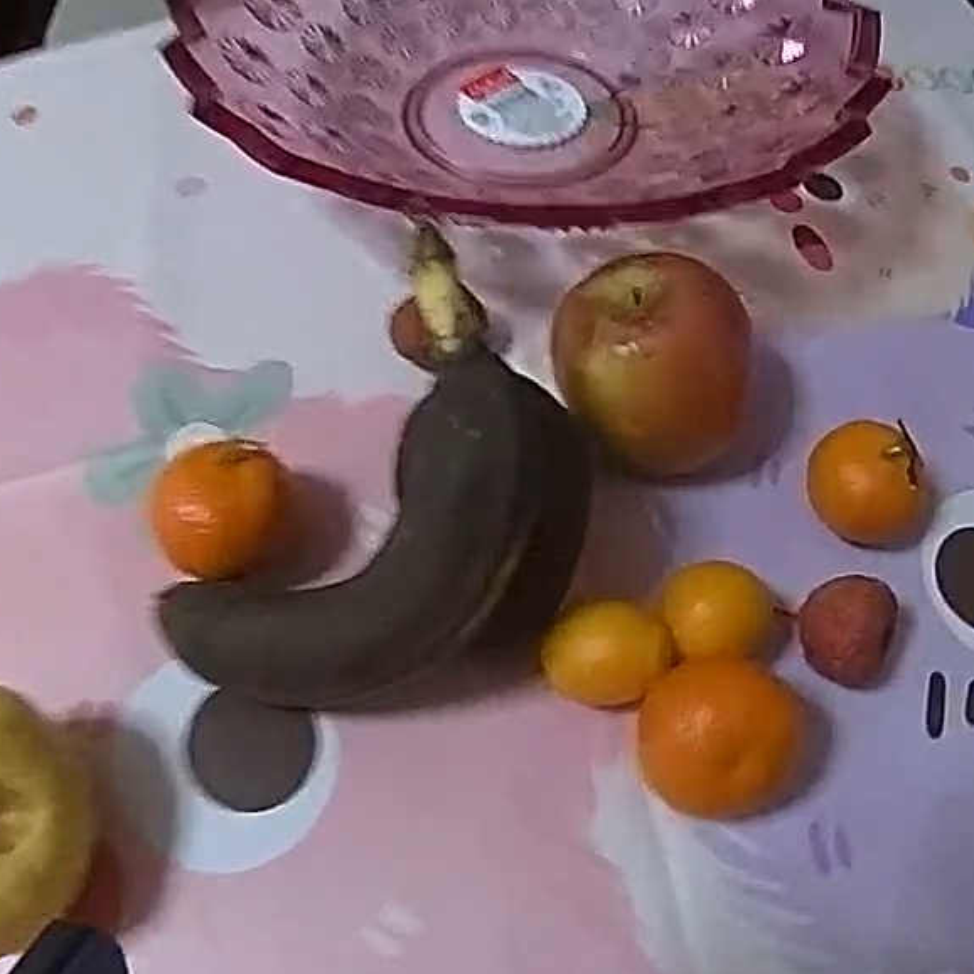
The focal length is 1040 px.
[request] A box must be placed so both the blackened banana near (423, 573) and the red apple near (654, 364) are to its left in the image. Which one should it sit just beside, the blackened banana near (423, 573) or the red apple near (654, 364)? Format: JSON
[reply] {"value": "the red apple"}
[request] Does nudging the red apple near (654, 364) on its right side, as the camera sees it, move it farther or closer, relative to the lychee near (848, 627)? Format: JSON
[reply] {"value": "farther"}
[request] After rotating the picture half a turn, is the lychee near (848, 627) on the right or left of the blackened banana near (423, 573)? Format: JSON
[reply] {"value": "left"}
